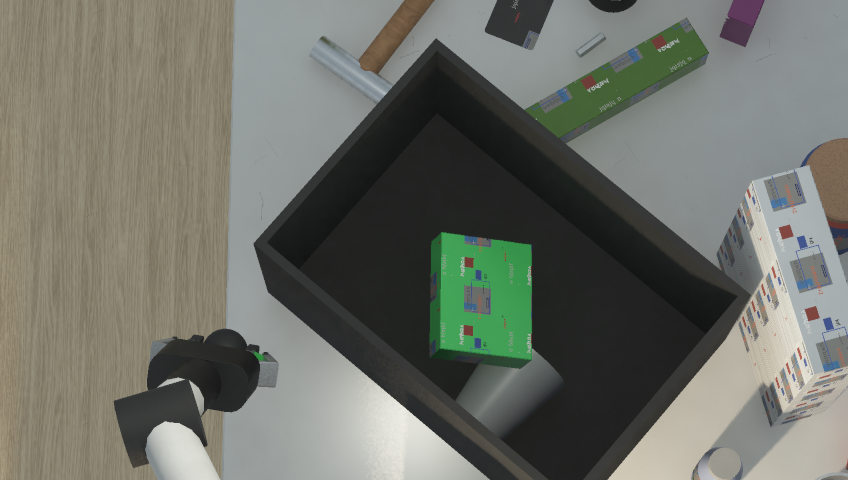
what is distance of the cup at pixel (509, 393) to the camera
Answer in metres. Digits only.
2.53
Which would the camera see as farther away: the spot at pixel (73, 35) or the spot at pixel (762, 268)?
spot at pixel (73, 35)
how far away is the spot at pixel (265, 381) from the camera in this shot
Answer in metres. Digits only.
2.38
